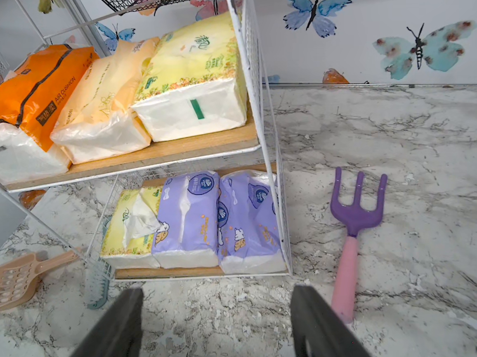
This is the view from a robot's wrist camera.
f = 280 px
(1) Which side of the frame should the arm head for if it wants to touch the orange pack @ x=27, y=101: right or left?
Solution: left
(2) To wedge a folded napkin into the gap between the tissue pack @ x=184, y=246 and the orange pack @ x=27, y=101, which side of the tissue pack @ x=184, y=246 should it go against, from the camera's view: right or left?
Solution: left
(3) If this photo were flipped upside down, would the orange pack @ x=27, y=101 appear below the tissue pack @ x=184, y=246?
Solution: yes
